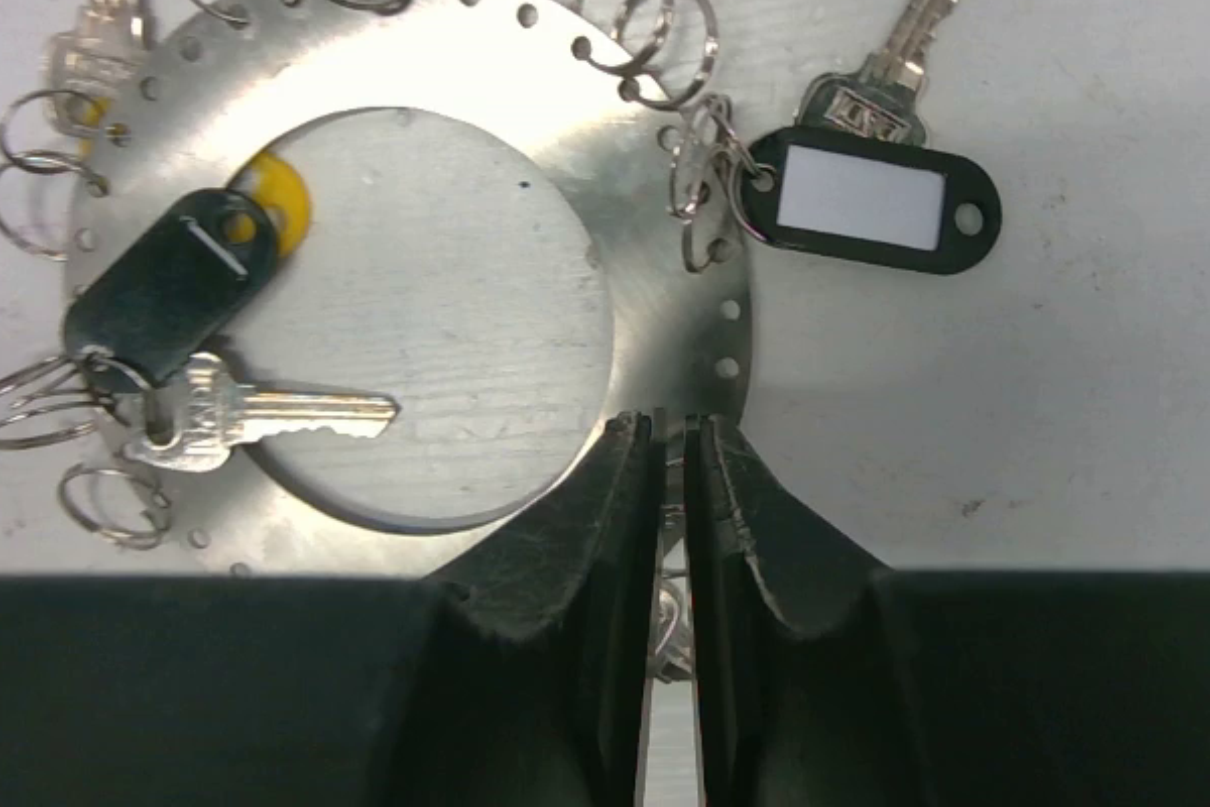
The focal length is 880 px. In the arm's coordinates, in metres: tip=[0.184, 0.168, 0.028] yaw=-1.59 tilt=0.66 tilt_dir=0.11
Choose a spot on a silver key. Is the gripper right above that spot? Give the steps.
Silver key: at (858, 101)
Where the gripper would land: (684, 390)
Gap right in the picture ~ 0.032 m
Gap up in the picture ~ 0.055 m
Picture right, in the arm's axes = (cos(yaw), sin(yaw)) = (cos(-1.59), sin(-1.59)) = (-0.019, -1.000)
Picture up, in the arm's axes = (-sin(yaw), cos(yaw)) = (1.000, -0.019)
Move = gap right * picture right + gap up * picture up = 0.032 * (-0.019, -1.000) + 0.055 * (1.000, -0.019) = (0.054, -0.033) m
New position = tip + move = (0.184, 0.168) + (0.054, -0.033) = (0.238, 0.135) m
Distance to move = sqrt(0.054**2 + (-0.033)**2) = 0.063 m
Lined up (within 0.02 m)? 0.063 >= 0.02, so no
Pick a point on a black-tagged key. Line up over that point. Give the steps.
Black-tagged key: at (182, 281)
Where the gripper would land: (684, 390)
Gap right in the picture ~ -0.097 m
Gap up in the picture ~ 0.020 m
Picture right, in the arm's axes = (cos(yaw), sin(yaw)) = (cos(-1.59), sin(-1.59)) = (-0.019, -1.000)
Picture up, in the arm's axes = (-sin(yaw), cos(yaw)) = (1.000, -0.019)
Move = gap right * picture right + gap up * picture up = -0.097 * (-0.019, -1.000) + 0.020 * (1.000, -0.019) = (0.022, 0.097) m
New position = tip + move = (0.184, 0.168) + (0.022, 0.097) = (0.206, 0.265) m
Distance to move = sqrt(0.022**2 + 0.097**2) = 0.099 m
Lined up before the move (within 0.02 m)? 0.099 >= 0.02, so no
